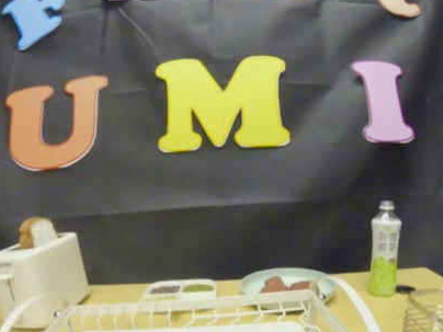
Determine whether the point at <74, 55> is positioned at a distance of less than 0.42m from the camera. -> No.
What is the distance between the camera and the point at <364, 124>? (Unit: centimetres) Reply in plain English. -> In camera coordinates, the point at <364, 124> has a depth of 95.1cm.
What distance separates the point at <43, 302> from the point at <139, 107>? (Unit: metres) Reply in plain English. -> Measured in 3D, the distance from the point at <43, 302> to the point at <139, 107> is 0.619m.
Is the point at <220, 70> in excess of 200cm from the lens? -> No.
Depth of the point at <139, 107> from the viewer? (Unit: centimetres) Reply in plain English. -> From the viewpoint of this photo, the point at <139, 107> is 94.7cm away.
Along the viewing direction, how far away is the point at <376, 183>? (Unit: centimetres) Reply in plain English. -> Looking through the camera, the point at <376, 183> is about 93.4cm away.
